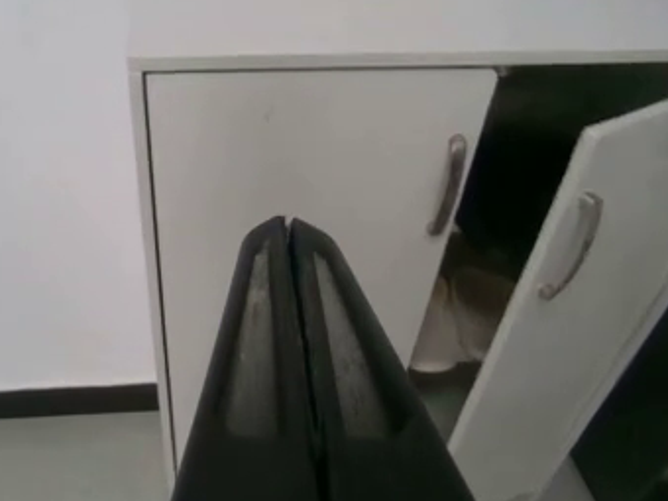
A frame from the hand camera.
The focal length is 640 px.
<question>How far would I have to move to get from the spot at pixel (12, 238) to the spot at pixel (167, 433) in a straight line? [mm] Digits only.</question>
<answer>315</answer>
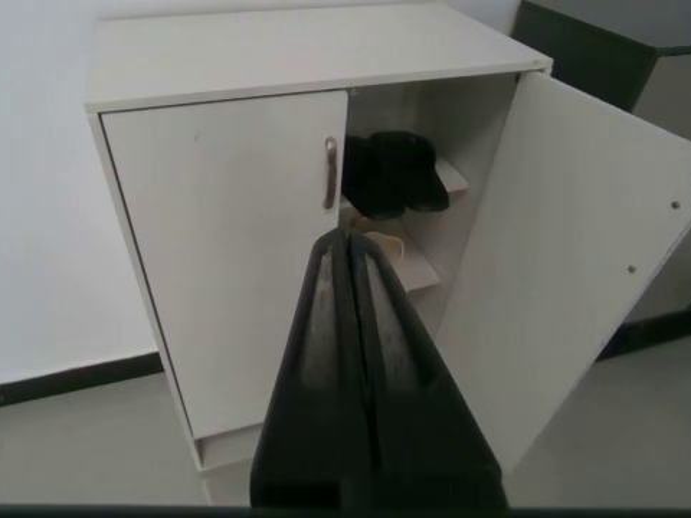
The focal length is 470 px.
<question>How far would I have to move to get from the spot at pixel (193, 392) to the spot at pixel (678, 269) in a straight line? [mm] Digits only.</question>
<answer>934</answer>
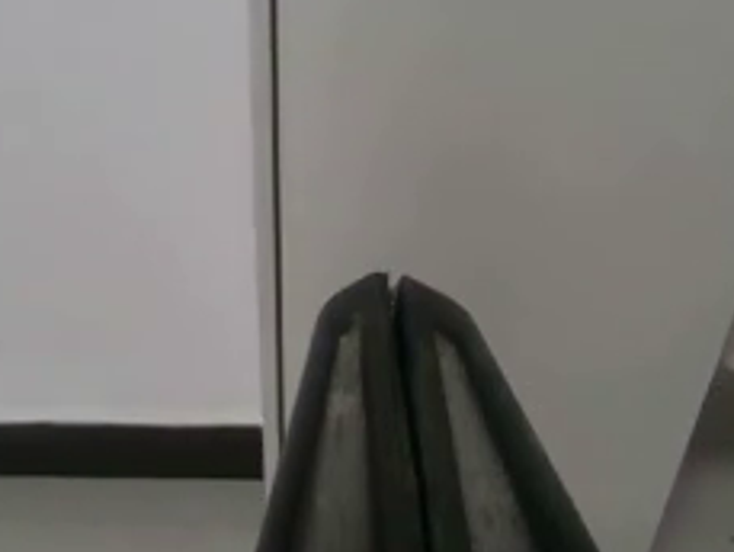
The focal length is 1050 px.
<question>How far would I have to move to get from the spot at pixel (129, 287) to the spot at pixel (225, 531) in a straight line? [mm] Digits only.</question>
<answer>236</answer>
